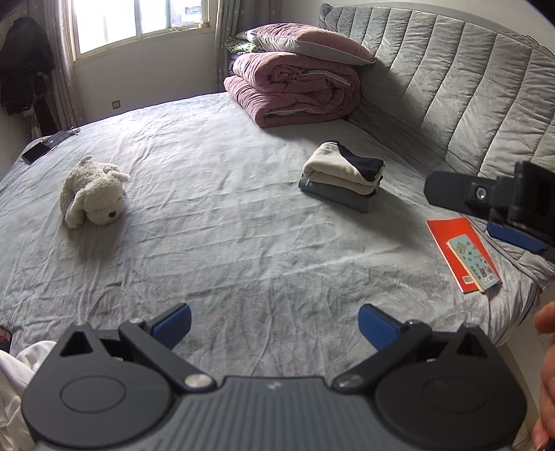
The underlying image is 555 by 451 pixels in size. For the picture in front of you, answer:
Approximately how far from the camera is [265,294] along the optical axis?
466 mm

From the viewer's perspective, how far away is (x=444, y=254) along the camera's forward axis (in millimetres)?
538

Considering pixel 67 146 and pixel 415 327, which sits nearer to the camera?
pixel 415 327

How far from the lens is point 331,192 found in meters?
0.654

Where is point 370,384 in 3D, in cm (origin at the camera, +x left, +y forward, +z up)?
(-2.7, 6.0, -3.9)

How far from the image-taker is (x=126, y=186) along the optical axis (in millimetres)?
704

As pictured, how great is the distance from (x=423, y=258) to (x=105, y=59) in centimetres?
281.7

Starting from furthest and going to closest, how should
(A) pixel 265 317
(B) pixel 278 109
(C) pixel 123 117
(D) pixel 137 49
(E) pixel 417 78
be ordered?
(D) pixel 137 49 → (C) pixel 123 117 → (B) pixel 278 109 → (E) pixel 417 78 → (A) pixel 265 317

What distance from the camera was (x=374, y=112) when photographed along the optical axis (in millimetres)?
975

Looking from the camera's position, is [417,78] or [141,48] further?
[141,48]

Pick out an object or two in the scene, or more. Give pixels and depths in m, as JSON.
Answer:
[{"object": "smaller notebook", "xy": [475, 264], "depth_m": 0.503}, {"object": "red book", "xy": [444, 235], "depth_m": 0.580}, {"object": "plush dog", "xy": [94, 194], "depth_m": 0.534}, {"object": "bed", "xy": [225, 243], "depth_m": 0.555}, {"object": "padded headboard", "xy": [451, 87], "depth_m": 0.599}, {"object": "pillow", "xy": [312, 42], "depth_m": 0.761}]

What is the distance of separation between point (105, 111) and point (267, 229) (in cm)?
248.1

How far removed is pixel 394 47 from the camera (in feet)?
2.548

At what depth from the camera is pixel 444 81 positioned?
61.7 cm

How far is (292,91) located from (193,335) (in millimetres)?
980

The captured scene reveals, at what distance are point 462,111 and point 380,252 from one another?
0.581 meters

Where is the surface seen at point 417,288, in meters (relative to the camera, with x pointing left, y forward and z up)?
(-0.303, 0.479, -0.093)

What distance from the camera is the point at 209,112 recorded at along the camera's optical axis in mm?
1132
